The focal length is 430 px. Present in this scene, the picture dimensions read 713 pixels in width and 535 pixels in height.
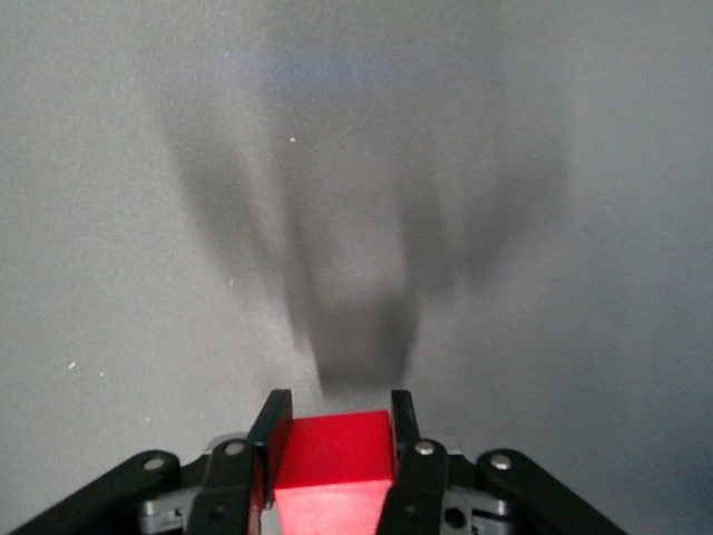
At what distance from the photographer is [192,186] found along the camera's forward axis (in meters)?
0.156

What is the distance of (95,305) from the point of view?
169 mm

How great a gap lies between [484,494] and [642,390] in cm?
13.2

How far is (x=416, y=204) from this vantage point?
0.162m

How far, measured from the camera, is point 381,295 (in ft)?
0.568

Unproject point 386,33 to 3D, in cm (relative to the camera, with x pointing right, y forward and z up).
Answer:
(0.9, 14.3, 7.8)

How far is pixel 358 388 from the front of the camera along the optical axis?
18.6cm

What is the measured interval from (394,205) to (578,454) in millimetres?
150

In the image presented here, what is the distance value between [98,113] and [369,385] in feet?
0.477

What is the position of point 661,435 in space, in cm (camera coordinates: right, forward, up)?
(14.2, 20.1, -7.8)

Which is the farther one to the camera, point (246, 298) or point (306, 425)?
point (246, 298)

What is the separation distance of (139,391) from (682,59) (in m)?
0.244

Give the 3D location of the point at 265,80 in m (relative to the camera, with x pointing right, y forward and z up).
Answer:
(-0.032, 0.146, 0.064)

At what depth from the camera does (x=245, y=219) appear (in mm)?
161

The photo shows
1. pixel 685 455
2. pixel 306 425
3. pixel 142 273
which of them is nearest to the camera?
pixel 306 425

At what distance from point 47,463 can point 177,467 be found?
128 millimetres

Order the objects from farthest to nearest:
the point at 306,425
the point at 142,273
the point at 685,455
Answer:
the point at 685,455, the point at 142,273, the point at 306,425

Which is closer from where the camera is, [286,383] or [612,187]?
[612,187]

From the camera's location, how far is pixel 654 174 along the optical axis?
6.36 inches

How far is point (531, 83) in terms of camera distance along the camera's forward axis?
0.150 metres

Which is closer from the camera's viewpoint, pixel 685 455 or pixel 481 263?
pixel 481 263

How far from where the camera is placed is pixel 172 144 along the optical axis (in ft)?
0.496
